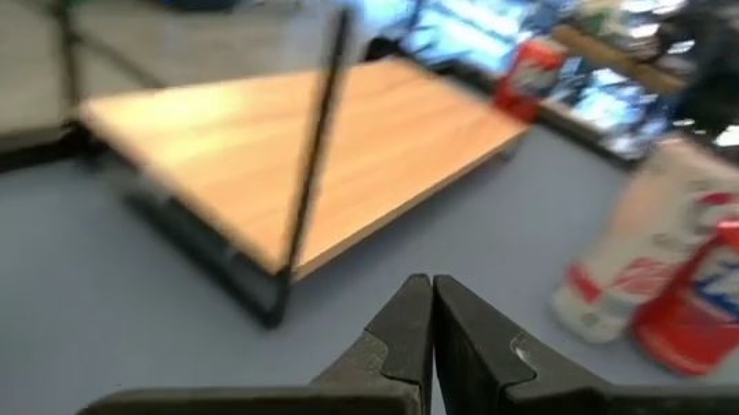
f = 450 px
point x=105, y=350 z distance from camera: 23 cm
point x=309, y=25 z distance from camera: 368 cm
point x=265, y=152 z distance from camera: 36 cm
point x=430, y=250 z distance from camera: 39 cm
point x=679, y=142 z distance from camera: 26 cm
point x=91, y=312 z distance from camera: 25 cm
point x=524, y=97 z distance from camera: 60 cm
